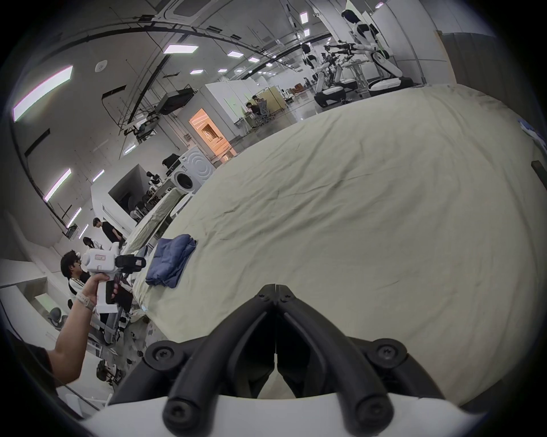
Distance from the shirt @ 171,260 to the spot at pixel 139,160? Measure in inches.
311.5 in
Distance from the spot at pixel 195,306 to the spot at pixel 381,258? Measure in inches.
13.3 in
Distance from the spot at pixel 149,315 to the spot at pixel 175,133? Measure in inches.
335.3 in
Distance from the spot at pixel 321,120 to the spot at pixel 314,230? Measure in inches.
27.4 in
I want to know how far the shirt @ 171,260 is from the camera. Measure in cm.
40.9 cm
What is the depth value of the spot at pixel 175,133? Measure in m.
6.179 m
